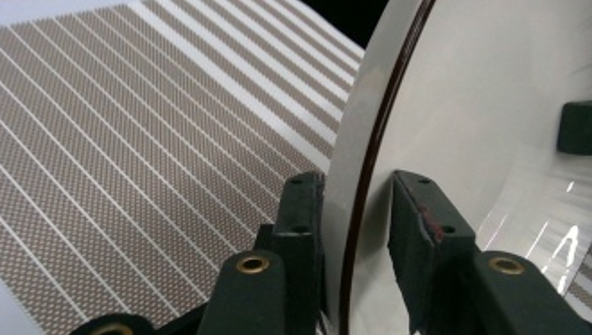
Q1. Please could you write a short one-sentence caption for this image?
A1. A dark gripper holds a pale, brown-rimmed dish by its edge above a striped mat.

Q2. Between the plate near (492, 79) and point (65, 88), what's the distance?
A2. about 21.6 centimeters

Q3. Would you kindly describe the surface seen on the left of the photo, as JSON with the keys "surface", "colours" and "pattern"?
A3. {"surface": "woven-looking mat", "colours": ["grey-brown", "white"], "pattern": "stripes"}

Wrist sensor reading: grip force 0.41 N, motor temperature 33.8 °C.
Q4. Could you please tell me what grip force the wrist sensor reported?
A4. 0.41 N

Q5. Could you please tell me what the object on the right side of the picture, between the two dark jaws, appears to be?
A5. A pale plate or dish with a dark brown rim

